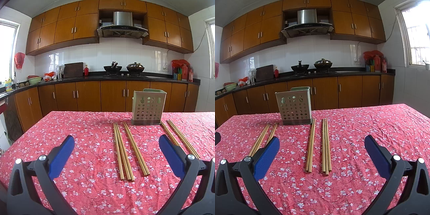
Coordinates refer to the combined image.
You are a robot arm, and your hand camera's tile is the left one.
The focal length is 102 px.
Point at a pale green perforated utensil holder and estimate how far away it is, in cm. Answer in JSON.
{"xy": [148, 107], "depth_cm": 39.6}
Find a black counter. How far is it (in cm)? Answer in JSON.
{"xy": [101, 77], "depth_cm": 147.9}
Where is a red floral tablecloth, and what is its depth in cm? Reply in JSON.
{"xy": [77, 132], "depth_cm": 35.8}
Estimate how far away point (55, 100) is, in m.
1.485
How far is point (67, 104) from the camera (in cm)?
152.8
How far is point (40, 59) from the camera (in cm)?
170.2
